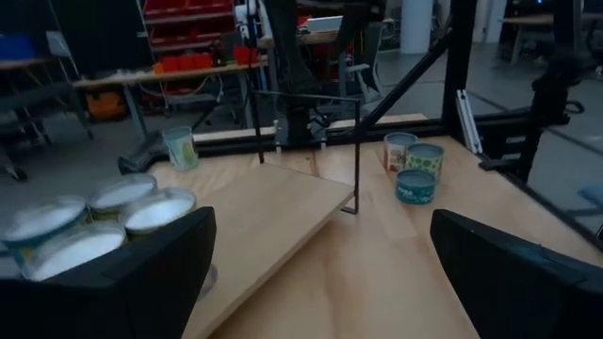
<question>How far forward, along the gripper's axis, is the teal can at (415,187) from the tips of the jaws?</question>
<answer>Something like 36.0 cm.</answer>
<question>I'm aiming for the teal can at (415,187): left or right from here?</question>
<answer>My answer: right.</answer>
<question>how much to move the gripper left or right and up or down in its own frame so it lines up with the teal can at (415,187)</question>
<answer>It's 17.1 cm to the right and 13.6 cm down in the gripper's frame.</answer>
